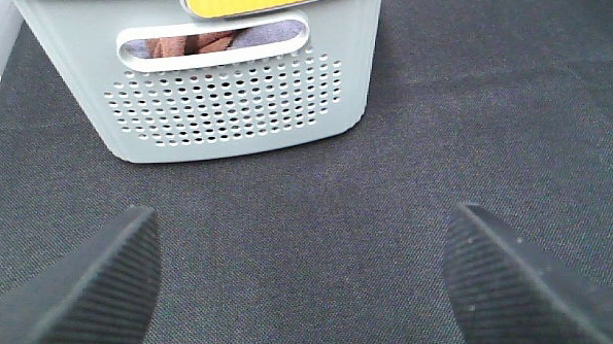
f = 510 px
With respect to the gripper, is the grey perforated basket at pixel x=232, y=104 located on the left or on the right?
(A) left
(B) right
A
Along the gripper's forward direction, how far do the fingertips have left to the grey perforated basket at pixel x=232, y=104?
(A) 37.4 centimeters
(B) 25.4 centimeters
B
